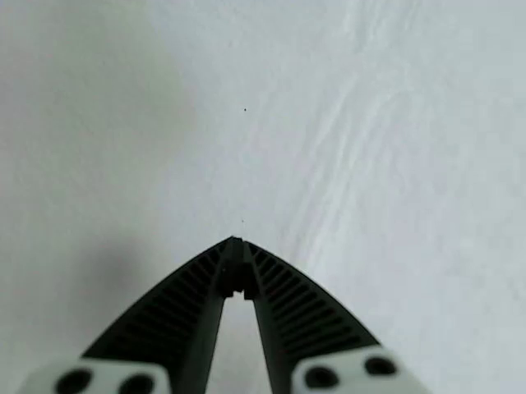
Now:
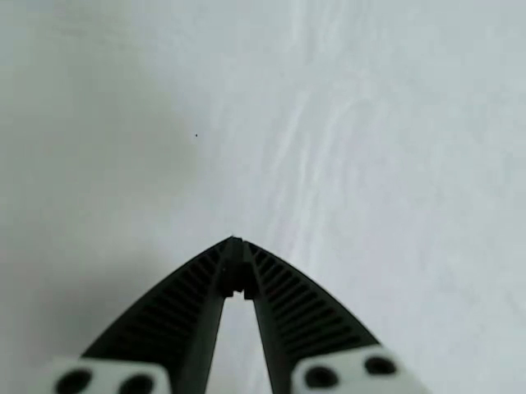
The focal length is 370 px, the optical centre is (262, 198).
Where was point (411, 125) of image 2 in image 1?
[447, 122]
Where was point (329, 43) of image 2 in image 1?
[379, 34]
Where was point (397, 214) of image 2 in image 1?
[423, 204]
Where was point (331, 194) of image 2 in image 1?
[363, 180]
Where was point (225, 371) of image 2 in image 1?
[245, 333]
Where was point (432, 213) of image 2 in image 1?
[456, 206]
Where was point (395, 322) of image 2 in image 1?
[409, 303]
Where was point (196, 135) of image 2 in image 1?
[240, 110]
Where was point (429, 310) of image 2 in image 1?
[441, 295]
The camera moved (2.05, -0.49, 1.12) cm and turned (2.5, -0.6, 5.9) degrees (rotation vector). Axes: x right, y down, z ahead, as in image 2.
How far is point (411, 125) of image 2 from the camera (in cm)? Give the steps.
Match in image 1: (447, 122)
Lens distortion: small
Without the rotation = (447, 122) rotated by (-2.5, 0.6, -5.9) degrees = (442, 120)
Parallax in x = 442 - 411 = 31 px
Pixels from centre = 442 - 262 = 180 px
Depth = (focal length * move right - pixels from centre * move ahead) / parallax = (370 * 2.05 - 180 * 1.12) / 31 = (758.5 - 201.6) / 31 = 556.9 / 31 = 18.0 cm
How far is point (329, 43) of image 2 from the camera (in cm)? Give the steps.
Match in image 1: (379, 34)
Lens distortion: small
Without the rotation = (379, 34) rotated by (-2.5, 0.6, -5.9) degrees = (365, 41)
Parallax in x = 365 - 329 = 36 px
Pixels from centre = 365 - 262 = 103 px
Depth = (focal length * move right - pixels from centre * move ahead) / parallax = (370 * 2.05 - 103 * 1.12) / 36 = (758.5 - 115.36) / 36 = 643.14 / 36 = 17.9 cm
